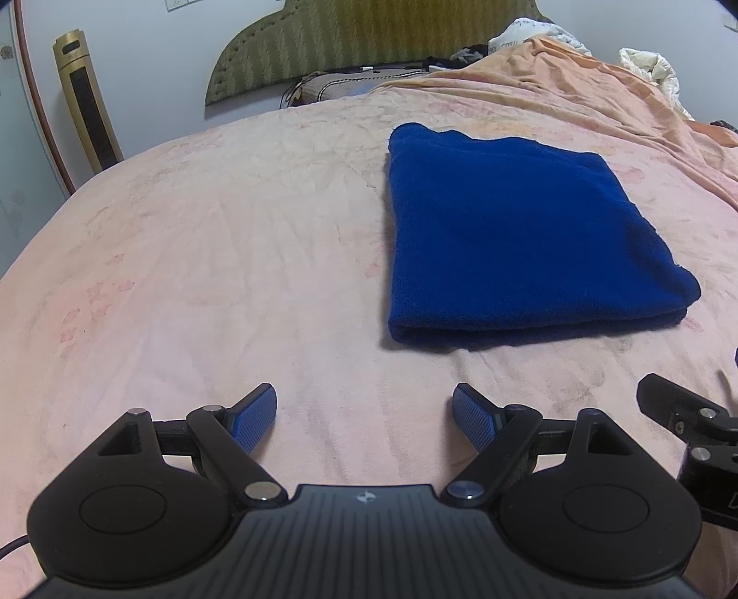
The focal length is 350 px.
Q: Which is closer to where the photo was taken from, the pink bed sheet located at column 231, row 258 or point column 260, row 176? Reply in plain English.
A: Closer: the pink bed sheet located at column 231, row 258
Q: Point column 501, row 361 to the dark blue knitted garment located at column 517, row 231, how far? Reply in plain English.
A: That's roughly 88 millimeters.
Q: Estimate the distance that separates point column 473, row 25 and the pink bed sheet located at column 231, row 258. Reply in plain English.
A: About 1798 millimeters apart.
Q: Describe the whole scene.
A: A black gripper is held over a bed covered with a pale pink sheet, and a folded blue cloth lies on the sheet. Behind it are a greenish padded headboard, some bunched fabric and a pale wall. A tall gold and black object stands at the left near the wall.
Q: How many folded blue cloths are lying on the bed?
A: There is one folded blue cloth on the bed.
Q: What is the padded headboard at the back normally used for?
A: It is normally used at the head of a bed to lean against and to protect the wall.
